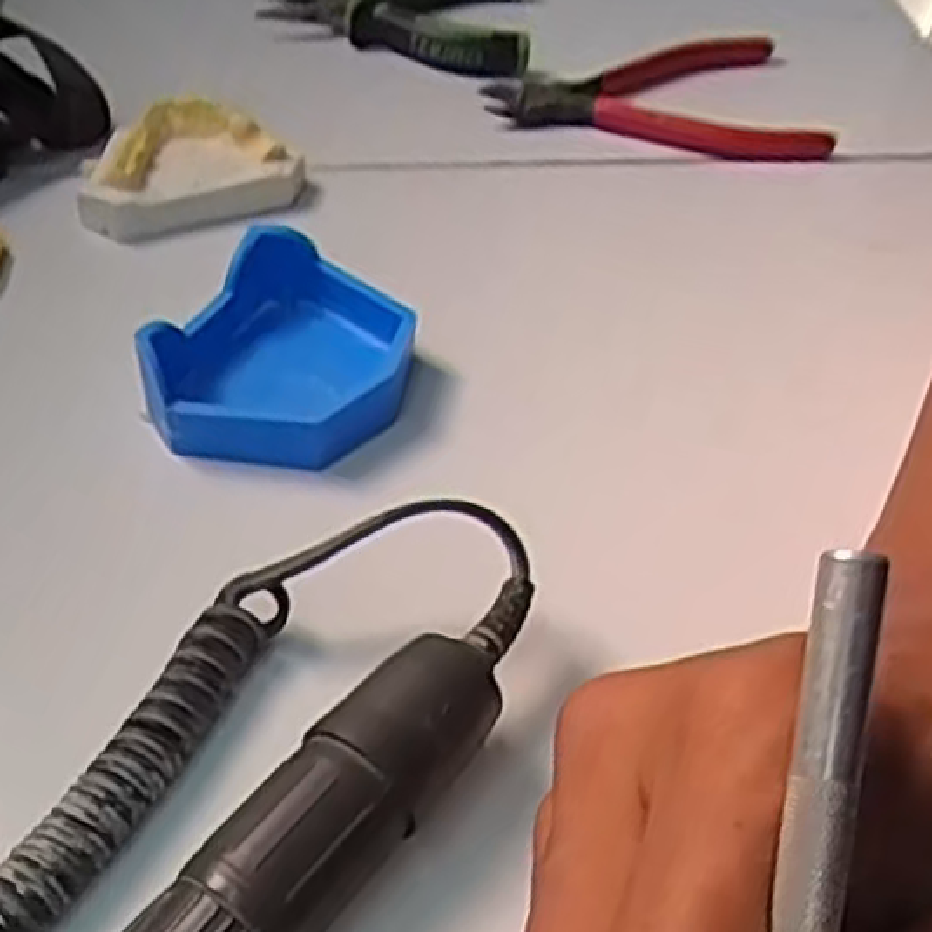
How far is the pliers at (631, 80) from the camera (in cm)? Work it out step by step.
Edges: (527, 129), (830, 131)
Physical span across the view ≈ 11.8 cm
Span in pixels = √((830 - 527)² + (131 - 129)²) = 303 px
Focal length ≈ 1190 px
Distance from the camera = focal length × physical span / span in pixels = 1190 × 11.8 / 303 = 46.3 cm
